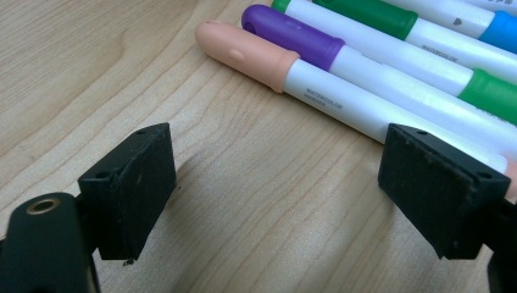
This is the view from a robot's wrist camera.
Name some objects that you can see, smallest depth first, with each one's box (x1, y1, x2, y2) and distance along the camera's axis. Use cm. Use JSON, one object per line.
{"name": "green marker", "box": [272, 0, 517, 125], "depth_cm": 10.0}
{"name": "peach marker", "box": [195, 21, 508, 173], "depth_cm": 10.4}
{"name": "purple marker", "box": [241, 5, 517, 160], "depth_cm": 10.7}
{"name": "blue marker", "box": [383, 0, 517, 54], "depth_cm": 11.4}
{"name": "green marker", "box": [313, 0, 517, 84], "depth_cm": 11.4}

